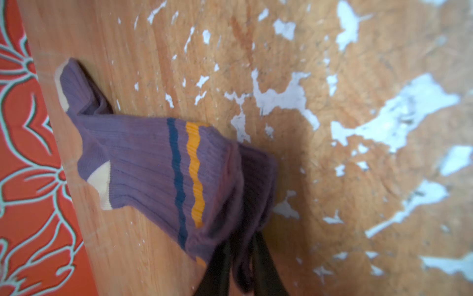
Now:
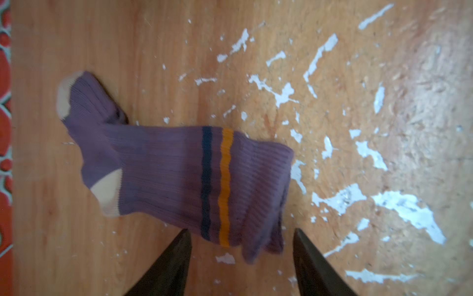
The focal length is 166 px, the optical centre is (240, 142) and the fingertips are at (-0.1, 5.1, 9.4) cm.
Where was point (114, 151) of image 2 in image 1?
[100, 144]
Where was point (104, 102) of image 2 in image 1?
[84, 89]
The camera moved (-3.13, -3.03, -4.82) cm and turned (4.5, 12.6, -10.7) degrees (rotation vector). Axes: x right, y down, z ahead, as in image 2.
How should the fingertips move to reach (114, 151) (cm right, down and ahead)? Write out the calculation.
Same point in image 1: (100, 144)
Lens distortion: small
Without the rotation = (100, 144) rotated by (-4.5, -12.6, 10.7) degrees = (24, 122)
Disparity in x = 24 - 114 = -90 px
Pixels from centre = 24 - 240 = -216 px
Depth = (focal length · move right - pixels from centre · move ahead) / disparity = (166 · (-3.13) - (-216) · (-4.82)) / (-90) = (-519.58 - 1041.12) / (-90) = -1560.7 / (-90) = 17.3 cm
Right of the camera = (x - centre x) · depth / focal length = (114 - 240) · 17.3 / 166 = -13.1 cm
Down from the camera = (y - centre y) · depth / focal length = (151 - 142) · 17.3 / 166 = 0.9 cm
From the fingertips = (right, down, depth) - fingertips = (-13.1, 0.9, 17.3) - (-0.1, 5.1, 9.4) = (-13.0, -4.2, 7.9) cm
Between the fingers? no
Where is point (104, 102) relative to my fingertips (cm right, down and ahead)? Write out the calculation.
Same point in image 1: (84, 89)
Lens distortion: small
Without the rotation = (84, 89) rotated by (-4.5, -12.6, 10.7) degrees = (20, 52)
Disparity in x = 20 - 104 = -84 px
Pixels from centre = 20 - 240 = -220 px
Depth = (focal length · move right - pixels from centre · move ahead) / disparity = (166 · (-3.13) - (-220) · (-4.82)) / (-84) = (-519.58 - 1060.4) / (-84) = -1579.98 / (-84) = 18.8 cm
Right of the camera ≈ -15.5 cm
Down from the camera ≈ -4.2 cm
From the fingertips = (right, down, depth) - fingertips = (-15.5, -4.2, 18.8) - (-0.1, 5.1, 9.4) = (-15.4, -9.3, 9.4) cm
Between the fingers? no
